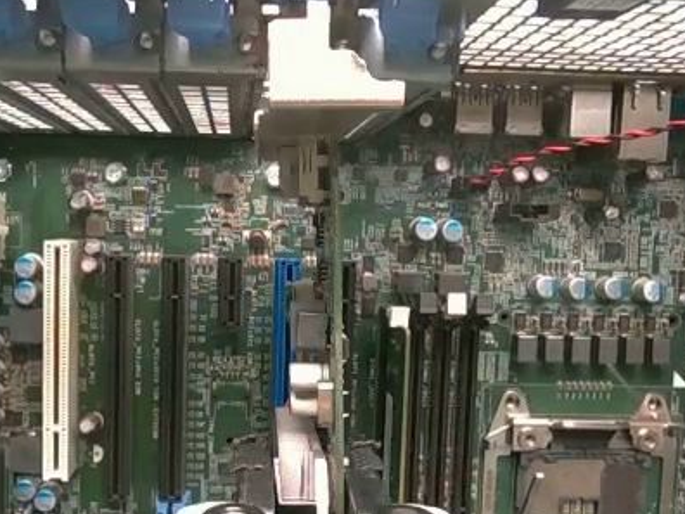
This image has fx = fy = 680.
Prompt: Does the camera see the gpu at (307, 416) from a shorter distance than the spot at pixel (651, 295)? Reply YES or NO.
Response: YES.

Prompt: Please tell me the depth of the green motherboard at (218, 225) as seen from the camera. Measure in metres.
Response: 0.248 metres.

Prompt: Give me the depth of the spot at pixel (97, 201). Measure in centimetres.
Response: 24.0 centimetres.

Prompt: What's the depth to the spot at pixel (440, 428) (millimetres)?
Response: 261 millimetres.

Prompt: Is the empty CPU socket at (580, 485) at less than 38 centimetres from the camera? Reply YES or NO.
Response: YES.

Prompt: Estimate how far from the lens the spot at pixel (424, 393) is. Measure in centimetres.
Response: 26.1 centimetres.

